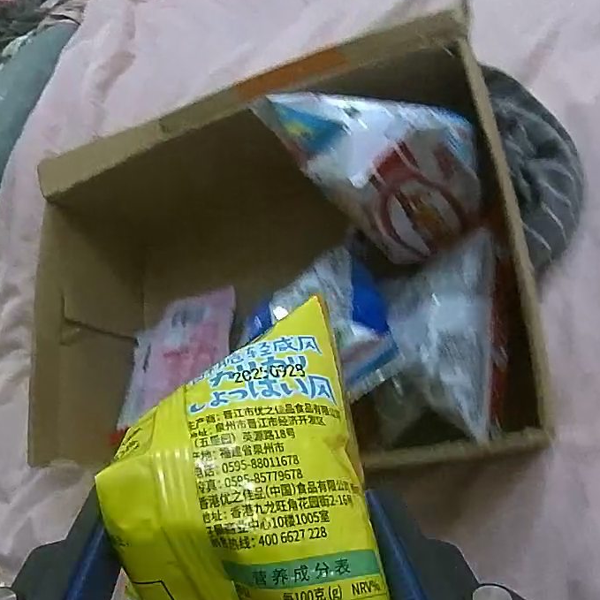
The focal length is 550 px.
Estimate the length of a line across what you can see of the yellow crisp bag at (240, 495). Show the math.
Actual size ≈ 4.8 cm
Endpoints: (99, 498), (363, 493)
Apparent size = sqrt((363 - 99)^2 + (498 - 493)^2) = 264 px
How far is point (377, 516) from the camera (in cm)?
9.6
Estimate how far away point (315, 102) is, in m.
0.227
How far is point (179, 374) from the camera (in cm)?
34.9
